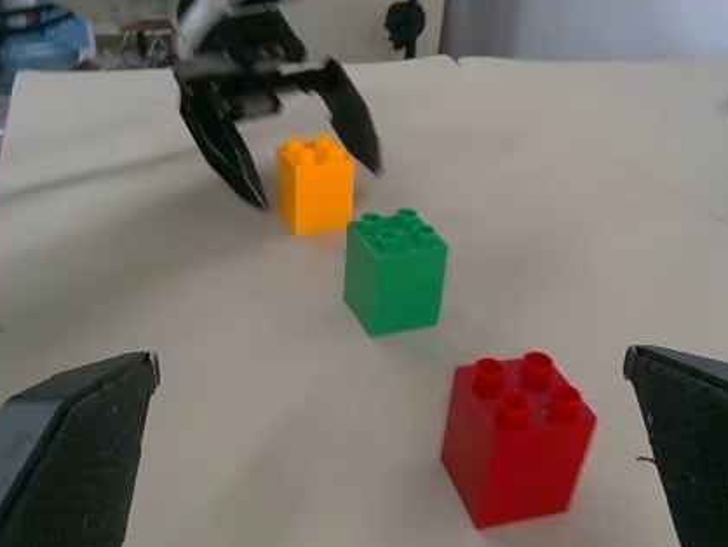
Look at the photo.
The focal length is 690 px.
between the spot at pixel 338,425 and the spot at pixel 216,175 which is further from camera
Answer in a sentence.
The spot at pixel 216,175 lies farther out.
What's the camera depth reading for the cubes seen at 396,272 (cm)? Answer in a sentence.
I'd say 26.6 centimeters.
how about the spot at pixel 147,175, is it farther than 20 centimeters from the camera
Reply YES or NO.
YES.
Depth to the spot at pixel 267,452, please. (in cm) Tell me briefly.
Maybe 22.1 centimeters.
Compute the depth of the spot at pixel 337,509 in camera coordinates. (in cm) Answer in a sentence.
The depth is 20.1 centimeters.
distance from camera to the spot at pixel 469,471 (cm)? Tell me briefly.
Roughly 19.7 centimeters from the viewpoint.
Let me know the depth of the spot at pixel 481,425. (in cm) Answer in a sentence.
I'd estimate 18.5 centimeters.
